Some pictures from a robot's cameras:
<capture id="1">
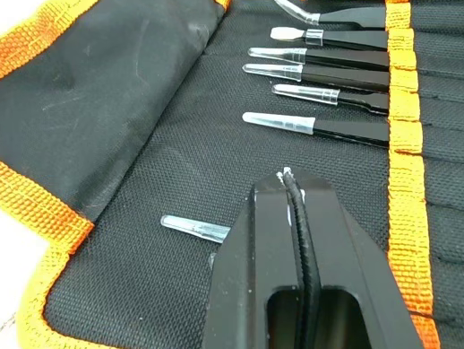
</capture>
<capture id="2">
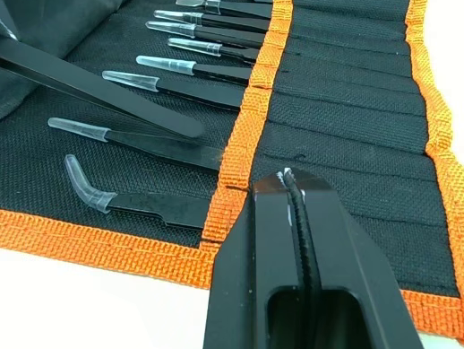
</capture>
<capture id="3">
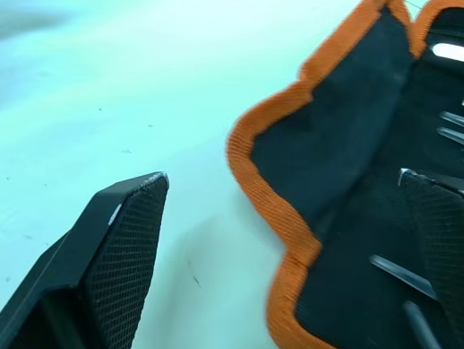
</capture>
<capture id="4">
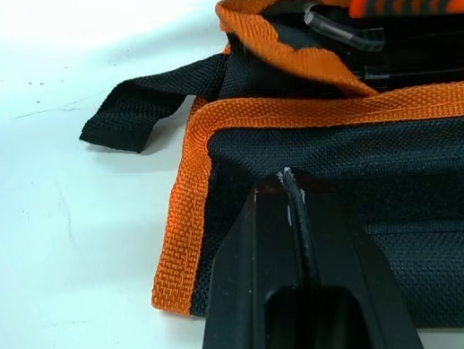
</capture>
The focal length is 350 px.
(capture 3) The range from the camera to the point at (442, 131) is 15.6 cm.
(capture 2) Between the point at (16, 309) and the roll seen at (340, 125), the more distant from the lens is the roll seen at (340, 125).
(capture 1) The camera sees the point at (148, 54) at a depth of 13.4 cm.
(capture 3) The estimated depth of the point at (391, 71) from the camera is 16.3 cm.
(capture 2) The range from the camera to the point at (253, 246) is 6.3 cm.
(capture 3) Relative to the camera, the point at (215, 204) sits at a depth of 13.0 cm.
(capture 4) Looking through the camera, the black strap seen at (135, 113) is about 12.3 cm away.
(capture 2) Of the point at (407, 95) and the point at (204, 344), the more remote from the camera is the point at (407, 95).
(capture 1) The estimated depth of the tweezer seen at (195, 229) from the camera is 10.2 cm.
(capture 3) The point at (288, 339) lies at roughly 10.6 cm from the camera.
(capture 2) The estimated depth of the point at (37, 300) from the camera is 9.5 cm.
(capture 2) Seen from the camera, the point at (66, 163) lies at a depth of 11.6 cm.
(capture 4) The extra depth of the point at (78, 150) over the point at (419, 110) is 2.9 cm.
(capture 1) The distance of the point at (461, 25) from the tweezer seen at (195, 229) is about 13.2 cm.
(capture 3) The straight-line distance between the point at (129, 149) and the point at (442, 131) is 14.1 cm.
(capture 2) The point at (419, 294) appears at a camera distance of 8.8 cm.
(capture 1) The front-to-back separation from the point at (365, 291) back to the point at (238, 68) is 9.1 cm.
